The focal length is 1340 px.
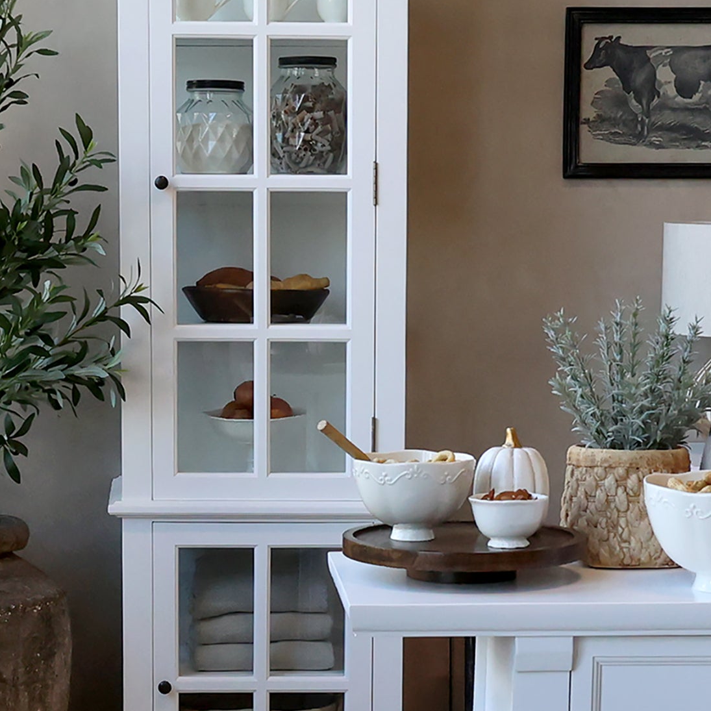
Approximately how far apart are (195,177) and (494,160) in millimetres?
724

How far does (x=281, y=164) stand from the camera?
2588mm

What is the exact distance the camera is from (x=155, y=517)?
8.59 feet

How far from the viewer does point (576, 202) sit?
116 inches

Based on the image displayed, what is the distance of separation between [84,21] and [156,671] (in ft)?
4.50

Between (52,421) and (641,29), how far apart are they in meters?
1.55

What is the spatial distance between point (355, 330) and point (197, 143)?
1.57ft

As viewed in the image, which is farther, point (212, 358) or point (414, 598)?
point (212, 358)

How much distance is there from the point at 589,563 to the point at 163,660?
1.34m

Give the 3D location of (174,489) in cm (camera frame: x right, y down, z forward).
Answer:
(-35, 26, 263)

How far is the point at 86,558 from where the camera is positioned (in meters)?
2.96

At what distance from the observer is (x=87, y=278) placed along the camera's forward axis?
287cm

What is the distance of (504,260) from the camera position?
2958 mm

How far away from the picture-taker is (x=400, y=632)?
1.38 m

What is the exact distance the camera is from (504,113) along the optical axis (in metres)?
2.93

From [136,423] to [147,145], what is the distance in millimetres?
541

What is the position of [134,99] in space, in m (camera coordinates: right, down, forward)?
(-0.43, -0.49, 2.53)

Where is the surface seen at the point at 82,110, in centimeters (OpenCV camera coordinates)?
(-59, -53, 286)

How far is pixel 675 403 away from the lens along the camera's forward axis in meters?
1.56

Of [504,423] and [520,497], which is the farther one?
[504,423]

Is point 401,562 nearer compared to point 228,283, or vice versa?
point 401,562
